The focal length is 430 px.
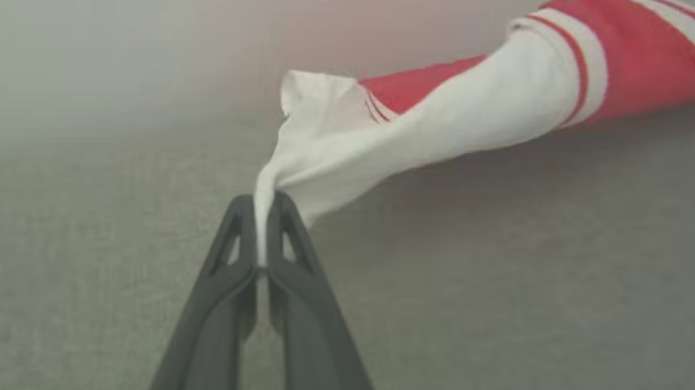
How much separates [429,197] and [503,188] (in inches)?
1.61

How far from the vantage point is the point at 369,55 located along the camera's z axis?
18.72 inches

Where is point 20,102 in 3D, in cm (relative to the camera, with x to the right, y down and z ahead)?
(-32.8, -9.3, 38.6)

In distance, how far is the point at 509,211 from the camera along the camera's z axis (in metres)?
0.23

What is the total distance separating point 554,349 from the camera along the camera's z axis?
0.597 ft

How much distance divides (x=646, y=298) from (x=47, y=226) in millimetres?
294

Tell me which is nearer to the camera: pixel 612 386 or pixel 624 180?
pixel 612 386

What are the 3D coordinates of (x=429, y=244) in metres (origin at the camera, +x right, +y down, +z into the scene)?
(0.038, 0.024, 0.217)

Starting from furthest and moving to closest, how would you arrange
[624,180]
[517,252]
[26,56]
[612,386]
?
1. [26,56]
2. [624,180]
3. [517,252]
4. [612,386]

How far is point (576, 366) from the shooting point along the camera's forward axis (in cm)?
17.8

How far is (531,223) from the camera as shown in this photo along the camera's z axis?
230 mm

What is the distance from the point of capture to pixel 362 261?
0.680 feet

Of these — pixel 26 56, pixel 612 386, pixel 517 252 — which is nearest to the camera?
pixel 612 386

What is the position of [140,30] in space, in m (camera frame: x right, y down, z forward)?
(-0.194, -0.156, 0.378)

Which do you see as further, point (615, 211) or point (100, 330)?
point (615, 211)

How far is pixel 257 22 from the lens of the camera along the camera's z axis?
16.14 inches

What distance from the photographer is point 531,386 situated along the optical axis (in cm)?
17.2

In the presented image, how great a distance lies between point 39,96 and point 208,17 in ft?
0.63

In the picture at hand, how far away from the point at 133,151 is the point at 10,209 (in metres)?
0.08

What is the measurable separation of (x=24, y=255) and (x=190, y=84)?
27.5 cm

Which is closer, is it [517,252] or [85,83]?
[517,252]

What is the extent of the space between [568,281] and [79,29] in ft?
1.38

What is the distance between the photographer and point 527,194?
0.24 metres
